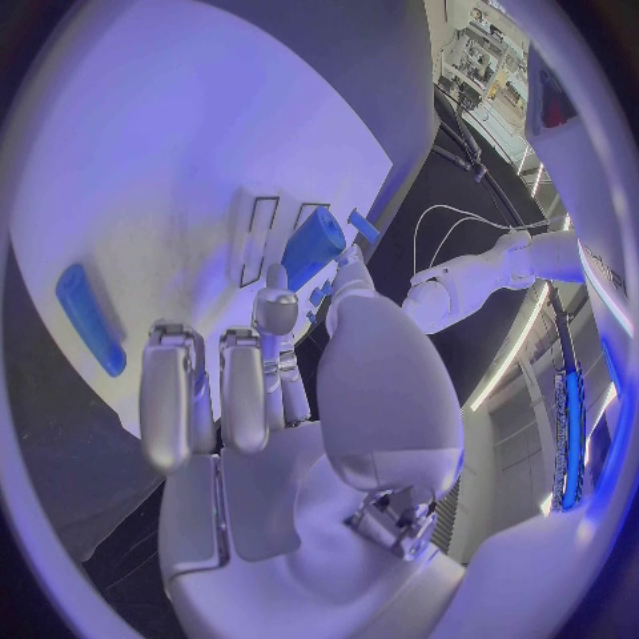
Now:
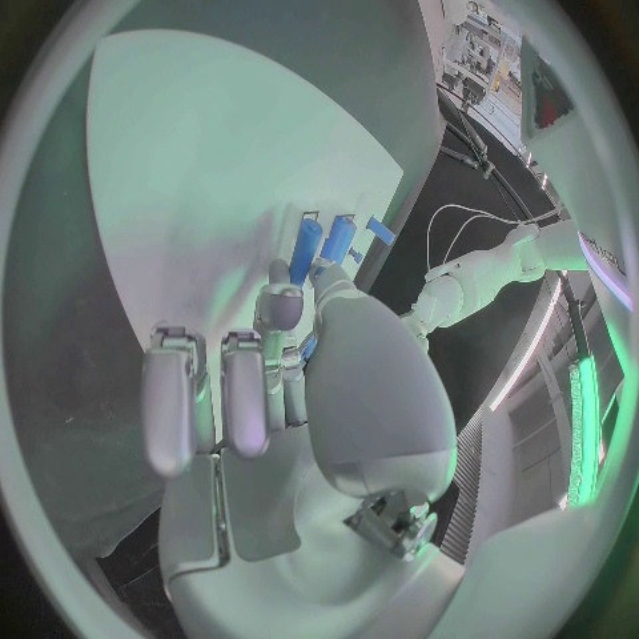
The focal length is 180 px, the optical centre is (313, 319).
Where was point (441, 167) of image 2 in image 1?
[432, 165]
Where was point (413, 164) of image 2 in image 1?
[403, 158]
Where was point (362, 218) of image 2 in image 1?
[343, 211]
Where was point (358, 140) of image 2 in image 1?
[338, 116]
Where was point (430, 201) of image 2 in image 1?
[419, 200]
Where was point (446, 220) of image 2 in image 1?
[435, 220]
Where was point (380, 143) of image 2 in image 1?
[366, 125]
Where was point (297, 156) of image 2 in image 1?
[250, 126]
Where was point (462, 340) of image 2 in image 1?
[446, 342]
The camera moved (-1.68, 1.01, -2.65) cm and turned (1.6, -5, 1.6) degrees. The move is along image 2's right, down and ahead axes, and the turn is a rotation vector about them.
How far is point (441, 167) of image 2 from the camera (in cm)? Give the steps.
Match in image 1: (432, 165)
Lens distortion: too large to triangulate
Estimated depth ≈ 49.0 cm
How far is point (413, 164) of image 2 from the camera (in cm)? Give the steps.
Match in image 1: (403, 158)
Lens distortion: too large to triangulate
Estimated depth ≈ 29.8 cm
